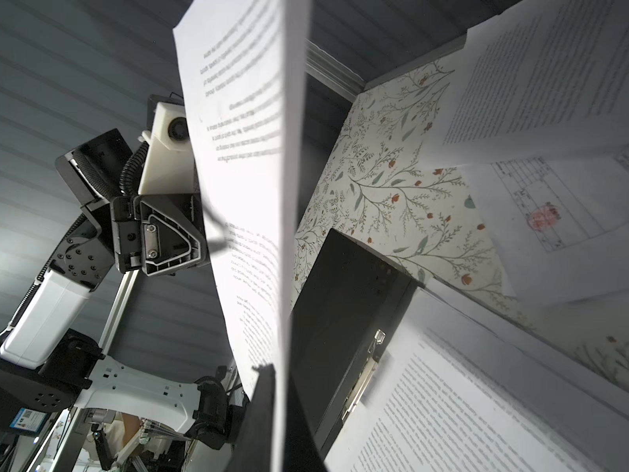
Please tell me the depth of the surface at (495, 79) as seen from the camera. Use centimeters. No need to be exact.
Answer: 36 cm
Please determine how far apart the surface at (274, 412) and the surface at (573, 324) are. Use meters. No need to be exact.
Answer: 0.25 m
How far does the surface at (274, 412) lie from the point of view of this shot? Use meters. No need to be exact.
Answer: 0.07 m
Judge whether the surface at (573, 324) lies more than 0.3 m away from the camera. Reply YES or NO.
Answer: NO
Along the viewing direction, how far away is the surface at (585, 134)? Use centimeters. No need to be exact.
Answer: 26 cm
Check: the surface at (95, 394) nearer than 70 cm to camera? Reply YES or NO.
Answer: YES
